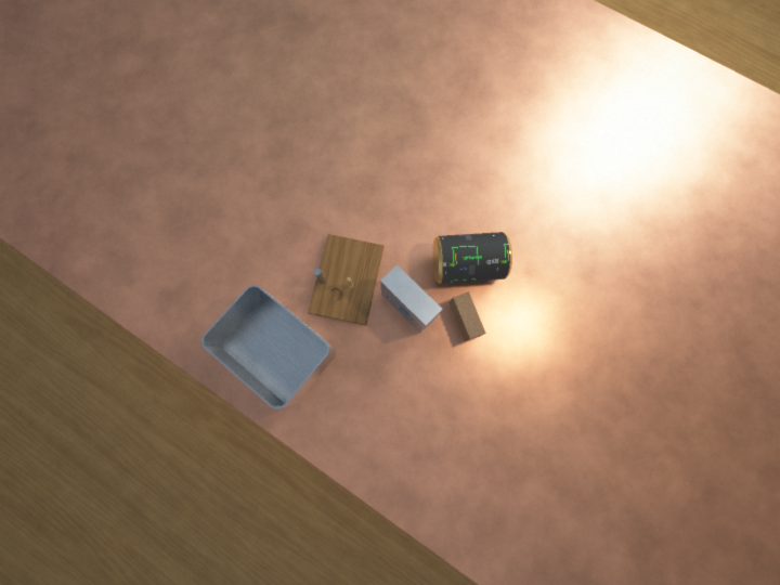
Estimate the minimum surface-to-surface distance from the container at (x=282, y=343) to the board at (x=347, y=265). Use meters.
0.016 meters
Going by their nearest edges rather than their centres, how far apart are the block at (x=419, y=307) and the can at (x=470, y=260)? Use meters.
0.039 meters
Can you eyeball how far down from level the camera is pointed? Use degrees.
77 deg
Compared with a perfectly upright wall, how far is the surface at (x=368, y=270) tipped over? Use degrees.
90 deg
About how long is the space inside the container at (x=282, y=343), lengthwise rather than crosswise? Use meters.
0.149 meters
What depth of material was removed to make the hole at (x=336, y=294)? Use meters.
0.004 meters
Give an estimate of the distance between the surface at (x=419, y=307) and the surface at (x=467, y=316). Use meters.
0.089 meters
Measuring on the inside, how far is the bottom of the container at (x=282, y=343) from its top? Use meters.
0.068 meters
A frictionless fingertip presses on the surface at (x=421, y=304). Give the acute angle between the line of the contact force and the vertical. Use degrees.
0 deg
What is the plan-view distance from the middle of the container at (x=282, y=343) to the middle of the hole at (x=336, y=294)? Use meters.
0.123 meters
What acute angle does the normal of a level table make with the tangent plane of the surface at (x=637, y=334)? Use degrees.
90 deg
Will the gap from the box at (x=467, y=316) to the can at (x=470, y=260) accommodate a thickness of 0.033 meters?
no
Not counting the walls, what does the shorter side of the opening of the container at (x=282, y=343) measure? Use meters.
0.109 meters
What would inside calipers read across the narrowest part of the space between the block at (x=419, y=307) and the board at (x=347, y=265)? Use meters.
0.013 meters
